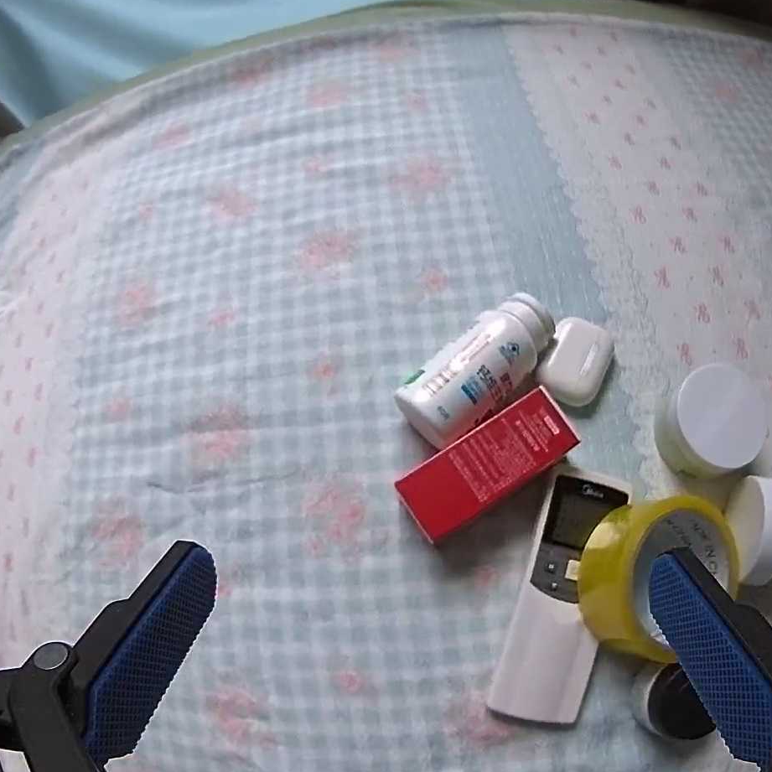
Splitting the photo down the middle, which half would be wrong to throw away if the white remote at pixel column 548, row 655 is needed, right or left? right
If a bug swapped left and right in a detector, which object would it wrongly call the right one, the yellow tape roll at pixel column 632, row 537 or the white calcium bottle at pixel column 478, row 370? the white calcium bottle
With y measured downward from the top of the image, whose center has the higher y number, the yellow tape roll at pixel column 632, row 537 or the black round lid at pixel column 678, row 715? the black round lid
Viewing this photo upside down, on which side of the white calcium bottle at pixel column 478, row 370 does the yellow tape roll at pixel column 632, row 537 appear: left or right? left
